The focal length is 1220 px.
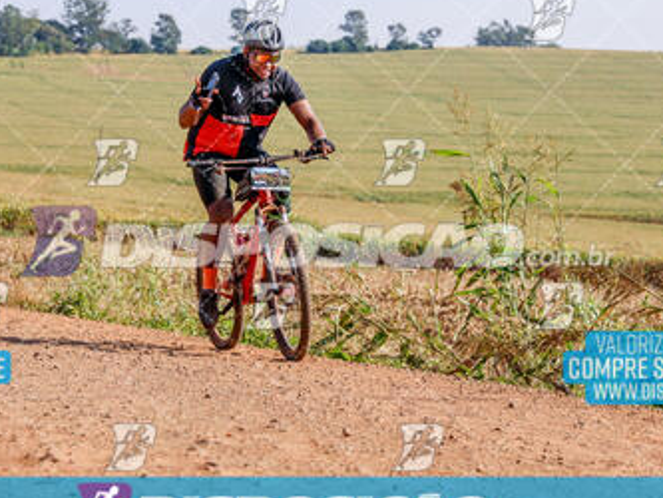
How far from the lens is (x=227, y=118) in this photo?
9.16 meters

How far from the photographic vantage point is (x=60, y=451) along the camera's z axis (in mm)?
6257

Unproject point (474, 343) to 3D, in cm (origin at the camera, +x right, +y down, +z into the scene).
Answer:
(108, 71, 933)

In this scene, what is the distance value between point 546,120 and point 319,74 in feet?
25.4

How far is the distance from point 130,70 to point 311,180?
12.0 m

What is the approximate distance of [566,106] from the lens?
37.5 meters

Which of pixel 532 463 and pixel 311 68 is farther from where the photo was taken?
pixel 311 68

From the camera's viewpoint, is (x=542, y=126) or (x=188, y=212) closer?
(x=188, y=212)

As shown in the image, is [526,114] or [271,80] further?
[526,114]

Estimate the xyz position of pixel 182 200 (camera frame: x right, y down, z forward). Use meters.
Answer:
(-2.94, -0.96, 23.95)

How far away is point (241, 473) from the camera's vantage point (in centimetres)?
598

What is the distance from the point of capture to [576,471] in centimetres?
642

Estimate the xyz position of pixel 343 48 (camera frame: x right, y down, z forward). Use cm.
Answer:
(45, -743, 4510)

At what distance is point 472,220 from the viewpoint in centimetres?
959

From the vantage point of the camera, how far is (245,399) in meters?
7.63

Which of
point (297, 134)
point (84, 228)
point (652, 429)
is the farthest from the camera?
point (297, 134)

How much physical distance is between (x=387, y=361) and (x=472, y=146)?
198 cm

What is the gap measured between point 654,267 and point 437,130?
13.5 meters

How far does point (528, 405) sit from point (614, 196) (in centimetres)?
2088

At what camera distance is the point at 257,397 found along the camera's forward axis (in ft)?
25.3

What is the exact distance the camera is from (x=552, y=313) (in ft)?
30.4

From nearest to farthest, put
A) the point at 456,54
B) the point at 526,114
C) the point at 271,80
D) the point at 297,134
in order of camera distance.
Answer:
the point at 271,80
the point at 297,134
the point at 526,114
the point at 456,54

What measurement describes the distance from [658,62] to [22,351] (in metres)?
38.4
